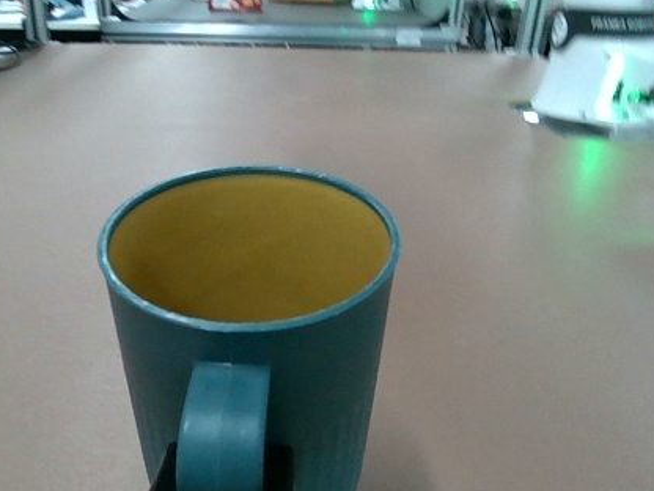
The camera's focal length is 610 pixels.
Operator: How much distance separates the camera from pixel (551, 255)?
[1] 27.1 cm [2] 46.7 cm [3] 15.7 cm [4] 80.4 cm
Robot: 2
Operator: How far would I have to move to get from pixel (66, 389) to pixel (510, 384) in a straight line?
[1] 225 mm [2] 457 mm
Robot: 1
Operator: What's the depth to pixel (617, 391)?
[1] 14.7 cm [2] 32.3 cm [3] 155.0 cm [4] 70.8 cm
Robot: 2
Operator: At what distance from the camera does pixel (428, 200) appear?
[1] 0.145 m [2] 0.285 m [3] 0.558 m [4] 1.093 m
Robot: 3
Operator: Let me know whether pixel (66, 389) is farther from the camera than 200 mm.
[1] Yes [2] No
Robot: 1
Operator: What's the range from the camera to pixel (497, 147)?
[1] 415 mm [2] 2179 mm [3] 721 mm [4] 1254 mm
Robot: 3
